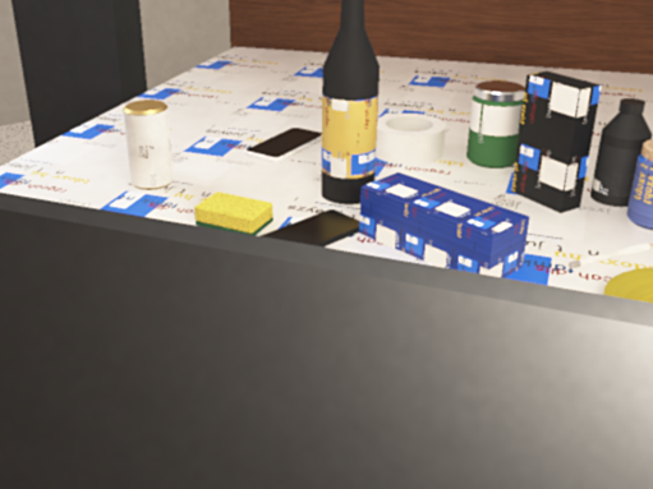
Of the can at x=148, y=143 and the box at x=444, y=226, the shallower in depth is the box.
Of the spot at x=115, y=101 and the bottle at x=620, y=153, the shallower in depth is the bottle at x=620, y=153.
Of the spot at x=545, y=153 and the spot at x=631, y=271, the shallower in depth is the spot at x=631, y=271.
